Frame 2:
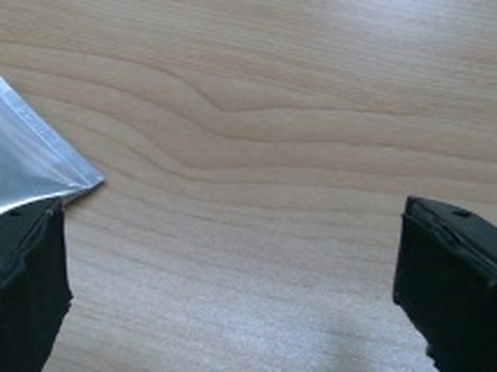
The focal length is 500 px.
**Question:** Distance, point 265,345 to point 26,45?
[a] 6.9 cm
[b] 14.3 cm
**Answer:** b

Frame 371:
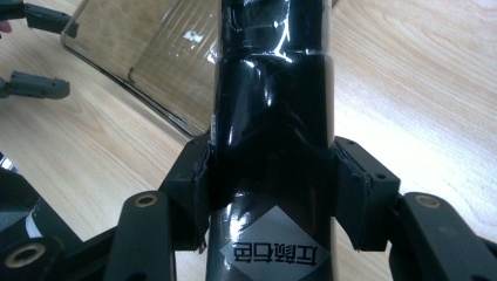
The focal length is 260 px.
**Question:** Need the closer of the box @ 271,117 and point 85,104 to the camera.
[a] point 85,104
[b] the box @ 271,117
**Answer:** b

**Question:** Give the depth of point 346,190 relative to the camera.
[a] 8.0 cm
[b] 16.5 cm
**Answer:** a

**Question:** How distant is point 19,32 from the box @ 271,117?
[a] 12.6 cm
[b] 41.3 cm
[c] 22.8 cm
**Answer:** b

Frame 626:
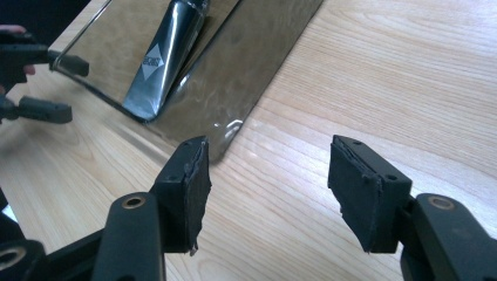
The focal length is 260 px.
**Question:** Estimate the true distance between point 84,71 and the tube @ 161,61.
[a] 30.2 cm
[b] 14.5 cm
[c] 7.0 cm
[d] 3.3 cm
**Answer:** c

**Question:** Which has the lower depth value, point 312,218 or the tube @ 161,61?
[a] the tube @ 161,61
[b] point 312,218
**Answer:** b

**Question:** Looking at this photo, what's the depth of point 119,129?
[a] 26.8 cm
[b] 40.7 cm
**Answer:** a

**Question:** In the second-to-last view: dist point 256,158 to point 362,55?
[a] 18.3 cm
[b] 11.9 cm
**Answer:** a

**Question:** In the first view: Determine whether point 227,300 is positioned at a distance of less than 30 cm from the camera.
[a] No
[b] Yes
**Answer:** b

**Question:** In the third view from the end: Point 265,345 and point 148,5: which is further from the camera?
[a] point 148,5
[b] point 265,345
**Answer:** a

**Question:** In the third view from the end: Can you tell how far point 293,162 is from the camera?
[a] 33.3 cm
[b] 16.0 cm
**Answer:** b

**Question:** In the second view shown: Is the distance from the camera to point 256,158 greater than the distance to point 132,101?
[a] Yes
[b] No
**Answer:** b

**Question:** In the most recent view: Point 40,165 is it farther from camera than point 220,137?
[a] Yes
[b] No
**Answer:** a

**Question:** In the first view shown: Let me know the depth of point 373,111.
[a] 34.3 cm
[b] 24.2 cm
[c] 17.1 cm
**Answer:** c

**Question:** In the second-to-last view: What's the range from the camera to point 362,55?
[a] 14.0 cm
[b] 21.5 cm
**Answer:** b

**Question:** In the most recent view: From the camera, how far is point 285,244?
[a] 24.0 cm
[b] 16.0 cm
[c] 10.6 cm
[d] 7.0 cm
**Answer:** b

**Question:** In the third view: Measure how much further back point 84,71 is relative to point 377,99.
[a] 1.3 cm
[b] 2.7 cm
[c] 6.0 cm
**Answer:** c

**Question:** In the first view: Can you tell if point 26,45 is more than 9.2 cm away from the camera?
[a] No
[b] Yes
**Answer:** b

